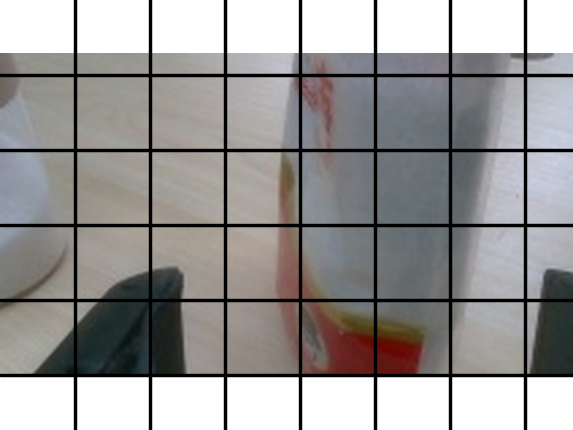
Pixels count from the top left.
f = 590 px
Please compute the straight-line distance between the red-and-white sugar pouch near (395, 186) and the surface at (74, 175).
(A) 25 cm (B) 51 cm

A

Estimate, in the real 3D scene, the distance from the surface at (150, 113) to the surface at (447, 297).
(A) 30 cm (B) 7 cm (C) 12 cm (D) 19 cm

A

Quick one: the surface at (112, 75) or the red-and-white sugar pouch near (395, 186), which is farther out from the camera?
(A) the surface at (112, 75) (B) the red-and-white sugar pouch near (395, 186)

A

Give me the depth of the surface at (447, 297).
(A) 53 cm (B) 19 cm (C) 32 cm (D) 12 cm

D

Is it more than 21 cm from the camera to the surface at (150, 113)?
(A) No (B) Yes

B

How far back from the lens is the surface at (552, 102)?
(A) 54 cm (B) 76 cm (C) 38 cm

C

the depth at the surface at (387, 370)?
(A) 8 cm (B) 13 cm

B

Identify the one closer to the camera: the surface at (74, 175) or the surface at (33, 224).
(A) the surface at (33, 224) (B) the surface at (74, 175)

A

